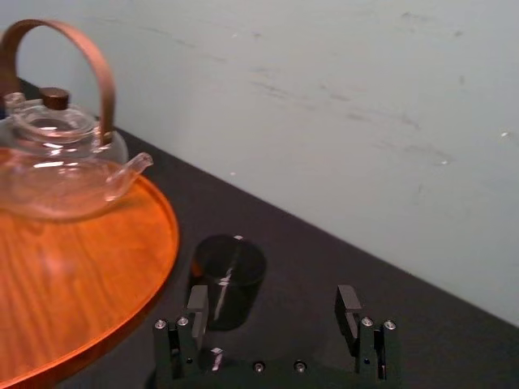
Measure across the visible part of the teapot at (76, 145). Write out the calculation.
True size ~ 18.3 cm
Edge pixels: (76, 29), (76, 218)
Apparent size = 218 - 29 = 189 px
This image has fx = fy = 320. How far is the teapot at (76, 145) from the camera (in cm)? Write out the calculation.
Distance = focal length * true size / apparent size = 320 * 18.3 / 189 = 31.0 cm
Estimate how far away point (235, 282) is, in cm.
32.8
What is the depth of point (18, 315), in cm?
24.1
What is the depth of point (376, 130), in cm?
41.1
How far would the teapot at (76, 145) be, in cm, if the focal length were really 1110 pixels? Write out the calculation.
Distance = focal length * true size / apparent size = 1110 * 18.3 / 189 = 107.5 cm
